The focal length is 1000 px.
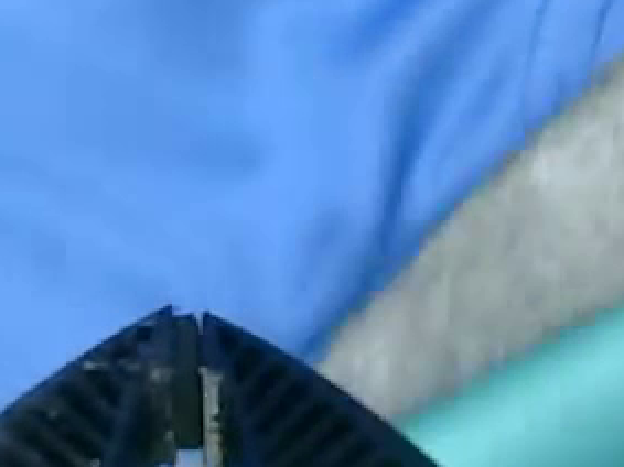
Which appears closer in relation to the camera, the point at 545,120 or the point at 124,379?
the point at 124,379

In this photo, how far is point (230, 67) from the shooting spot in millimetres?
154

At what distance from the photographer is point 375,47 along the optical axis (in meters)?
0.153

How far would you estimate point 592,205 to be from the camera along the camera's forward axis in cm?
16.6

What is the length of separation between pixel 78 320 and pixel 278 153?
48 millimetres

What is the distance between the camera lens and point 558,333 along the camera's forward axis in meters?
0.172

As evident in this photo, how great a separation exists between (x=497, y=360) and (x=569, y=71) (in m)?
0.054

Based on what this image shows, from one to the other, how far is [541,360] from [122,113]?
0.080 m

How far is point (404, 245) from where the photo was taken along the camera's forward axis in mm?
169

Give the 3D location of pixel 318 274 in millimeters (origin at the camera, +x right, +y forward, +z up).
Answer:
(1, 172, -7)

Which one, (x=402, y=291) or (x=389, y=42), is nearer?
(x=389, y=42)

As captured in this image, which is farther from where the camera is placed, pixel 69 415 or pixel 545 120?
pixel 545 120

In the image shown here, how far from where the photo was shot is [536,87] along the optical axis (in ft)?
0.513

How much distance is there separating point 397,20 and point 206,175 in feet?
0.130

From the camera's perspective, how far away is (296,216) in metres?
0.166

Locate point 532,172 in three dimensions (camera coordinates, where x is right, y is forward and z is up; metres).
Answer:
(0.036, 0.163, 0.010)

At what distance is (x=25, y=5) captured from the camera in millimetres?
149

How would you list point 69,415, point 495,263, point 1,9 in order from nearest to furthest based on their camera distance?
point 69,415
point 1,9
point 495,263

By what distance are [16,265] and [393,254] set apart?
6.5 centimetres

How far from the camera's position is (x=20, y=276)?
171 mm

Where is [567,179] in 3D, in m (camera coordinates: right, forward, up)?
(0.041, 0.164, 0.009)

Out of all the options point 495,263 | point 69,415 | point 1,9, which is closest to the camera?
point 69,415

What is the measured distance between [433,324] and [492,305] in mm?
11
